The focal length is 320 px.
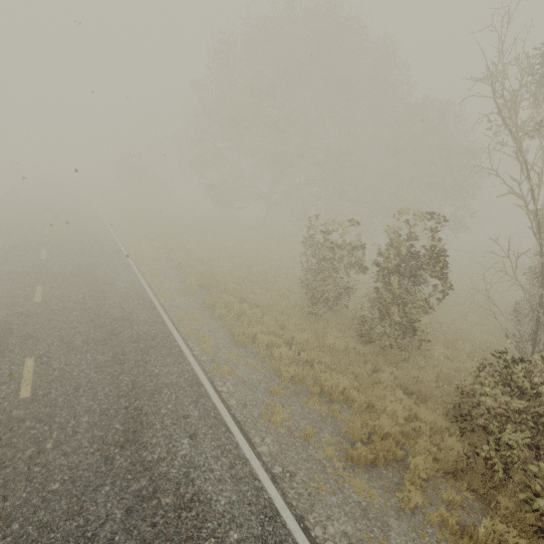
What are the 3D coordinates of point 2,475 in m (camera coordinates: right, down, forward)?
(-4.13, 3.12, 4.77)

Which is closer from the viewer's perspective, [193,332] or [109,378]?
[109,378]

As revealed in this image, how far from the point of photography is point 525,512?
18.5 feet

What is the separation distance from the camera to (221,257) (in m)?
19.7

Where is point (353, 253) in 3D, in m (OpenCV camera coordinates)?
(3.08, -0.68, 12.14)

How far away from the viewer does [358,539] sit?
4962 mm

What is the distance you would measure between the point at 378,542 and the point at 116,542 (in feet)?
12.9

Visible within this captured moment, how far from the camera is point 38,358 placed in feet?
24.9

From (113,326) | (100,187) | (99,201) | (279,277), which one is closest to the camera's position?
(113,326)

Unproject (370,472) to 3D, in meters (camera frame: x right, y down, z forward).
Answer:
(1.96, 4.01, 6.23)

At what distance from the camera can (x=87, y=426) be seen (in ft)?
19.3

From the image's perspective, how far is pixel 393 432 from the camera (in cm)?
699

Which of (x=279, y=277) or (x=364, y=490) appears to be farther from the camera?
(x=279, y=277)

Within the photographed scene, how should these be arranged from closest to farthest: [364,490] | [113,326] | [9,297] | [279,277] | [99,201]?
1. [364,490]
2. [113,326]
3. [9,297]
4. [279,277]
5. [99,201]

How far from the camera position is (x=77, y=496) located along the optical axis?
4.65 metres

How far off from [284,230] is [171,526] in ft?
94.3

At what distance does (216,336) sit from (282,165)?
2061 cm

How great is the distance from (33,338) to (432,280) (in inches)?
865

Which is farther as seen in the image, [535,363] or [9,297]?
[9,297]

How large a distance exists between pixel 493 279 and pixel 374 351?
2092 cm

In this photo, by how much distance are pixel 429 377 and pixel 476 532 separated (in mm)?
5062

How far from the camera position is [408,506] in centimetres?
547
